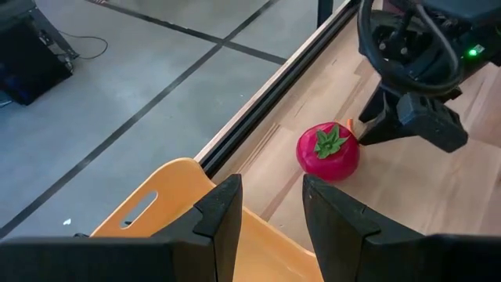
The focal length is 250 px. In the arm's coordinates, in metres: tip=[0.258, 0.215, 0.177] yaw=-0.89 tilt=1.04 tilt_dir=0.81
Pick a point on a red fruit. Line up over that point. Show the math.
Red fruit: at (327, 151)
Spot straight below the gripper: (301, 273)
Gap right in the picture ≈ 0.042 m
Gap up in the picture ≈ 0.104 m
Picture right, in the arm's axes = (cos(yaw), sin(yaw)) = (cos(-0.89), sin(-0.89)) = (0.629, -0.777)
Picture up, in the arm's axes = (-sin(yaw), cos(yaw)) = (0.777, 0.629)
Move = gap right × picture right + gap up × picture up = 0.042 × (0.629, -0.777) + 0.104 × (0.777, 0.629) = (0.107, 0.033) m
Target = tip + move = (0.258, 0.215) + (0.107, 0.033) = (0.365, 0.248) m
Distance to move = √(0.107² + 0.033²) = 0.112 m
Lined up to begin with (within 0.02 m)? 0.112 ≥ 0.02, so no
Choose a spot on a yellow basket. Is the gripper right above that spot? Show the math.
Yellow basket: at (169, 195)
Spot straight below the gripper: (301, 273)
Gap right in the picture ≈ -0.132 m
Gap up in the picture ≈ 0.076 m
Picture right, in the arm's axes = (cos(yaw), sin(yaw)) = (cos(-0.89), sin(-0.89)) = (0.629, -0.777)
Picture up, in the arm's axes = (-sin(yaw), cos(yaw)) = (0.777, 0.629)
Move = gap right × picture right + gap up × picture up = -0.132 × (0.629, -0.777) + 0.076 × (0.777, 0.629) = (-0.024, 0.150) m
Target = tip + move = (0.258, 0.215) + (-0.024, 0.150) = (0.234, 0.365) m
Distance to move = √((-0.024)² + 0.150²) = 0.152 m
Lined up (within 0.02 m)? 0.152 ≥ 0.02, so no
